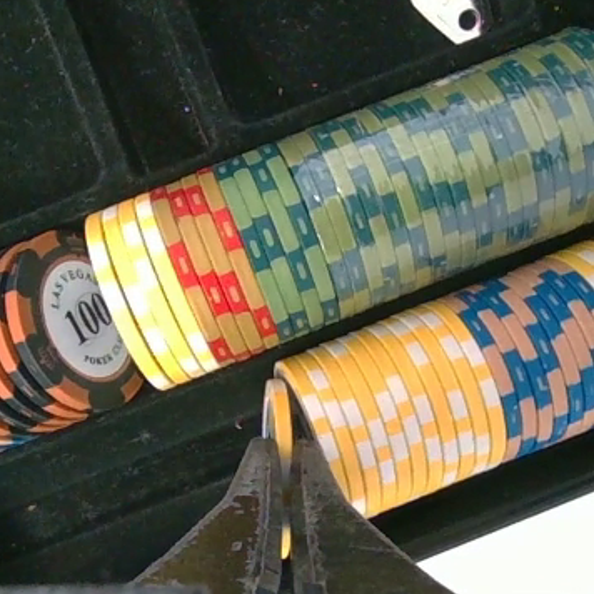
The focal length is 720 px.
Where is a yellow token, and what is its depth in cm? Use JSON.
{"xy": [100, 262], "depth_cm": 13.5}
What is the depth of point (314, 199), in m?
0.14
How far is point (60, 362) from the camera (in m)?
0.14
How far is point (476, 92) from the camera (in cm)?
13.8
